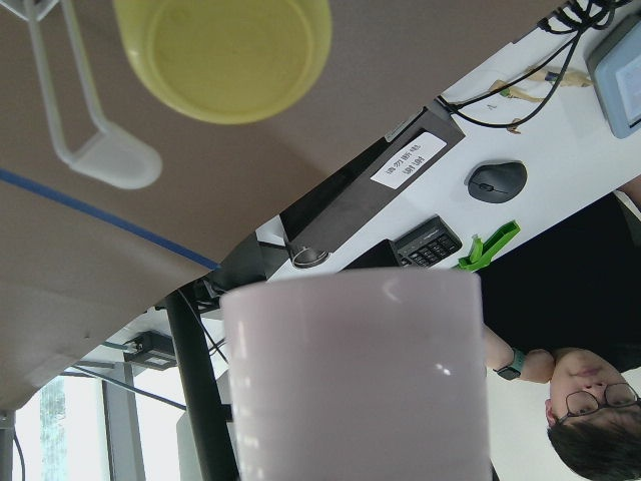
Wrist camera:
What distance is the surface at (x=534, y=126) from the camera at?
A. 66.3 cm B. 228.7 cm C. 35.7 cm D. 123.1 cm
-> A
Can you tell me which is farther away, the surface at (x=133, y=23) or the surface at (x=442, y=86)?
A. the surface at (x=133, y=23) B. the surface at (x=442, y=86)
-> B
Let me know the depth of the surface at (x=285, y=451).
A. 49.9 cm B. 22.8 cm C. 10.4 cm
-> C
The surface at (x=295, y=36) or the surface at (x=29, y=370): which one is farther away from the camera?
A. the surface at (x=295, y=36) B. the surface at (x=29, y=370)
-> B
Find the distance between the surface at (x=126, y=306) and the camera.
A. 183.6 cm B. 49.7 cm C. 95.5 cm
-> B
Estimate how far the surface at (x=29, y=370) lies from the surface at (x=442, y=86) in the physical scene.
A. 54.2 cm B. 34.9 cm
-> A
